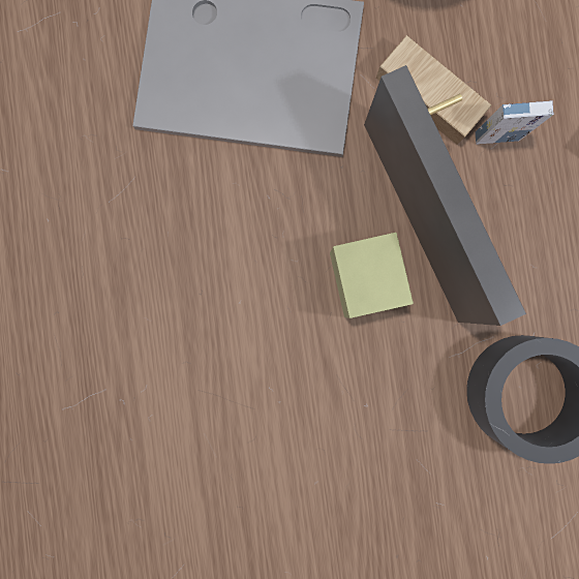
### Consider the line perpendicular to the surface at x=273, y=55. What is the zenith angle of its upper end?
Approx. 0°

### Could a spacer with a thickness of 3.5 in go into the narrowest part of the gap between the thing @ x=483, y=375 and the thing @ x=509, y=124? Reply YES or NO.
YES

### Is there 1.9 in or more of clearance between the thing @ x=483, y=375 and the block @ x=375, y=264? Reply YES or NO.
YES

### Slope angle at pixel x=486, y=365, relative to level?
Approx. 90°

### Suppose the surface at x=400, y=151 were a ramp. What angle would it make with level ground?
Approx. 90°

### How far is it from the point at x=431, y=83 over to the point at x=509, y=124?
Approx. 3.1 in

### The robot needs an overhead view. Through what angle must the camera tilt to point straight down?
Approx. 2°

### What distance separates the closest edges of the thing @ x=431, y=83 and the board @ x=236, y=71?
Approx. 0.8 in

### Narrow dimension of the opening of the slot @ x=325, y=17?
Approx. 0.9 in

